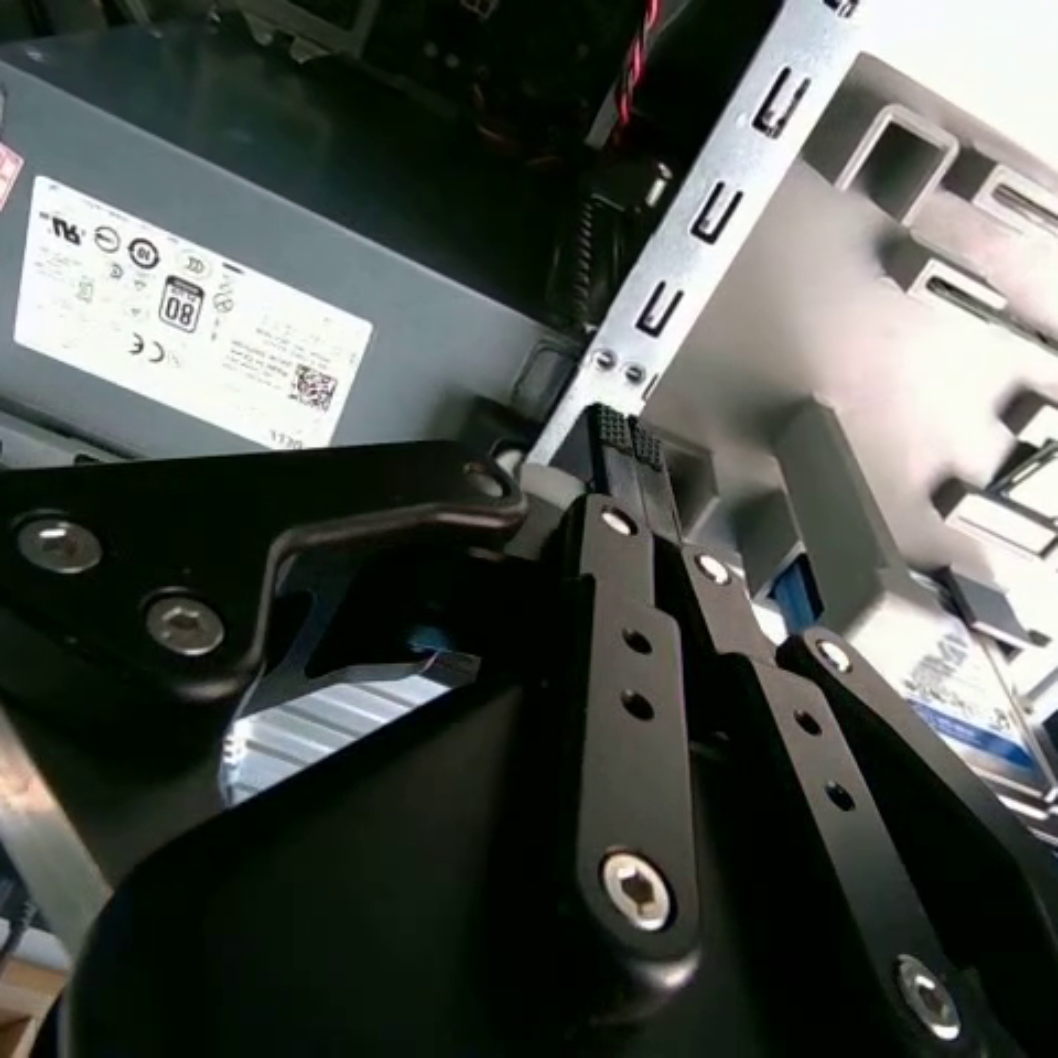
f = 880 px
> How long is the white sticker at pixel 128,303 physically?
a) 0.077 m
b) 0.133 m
a
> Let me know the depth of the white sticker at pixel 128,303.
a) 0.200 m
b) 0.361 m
a
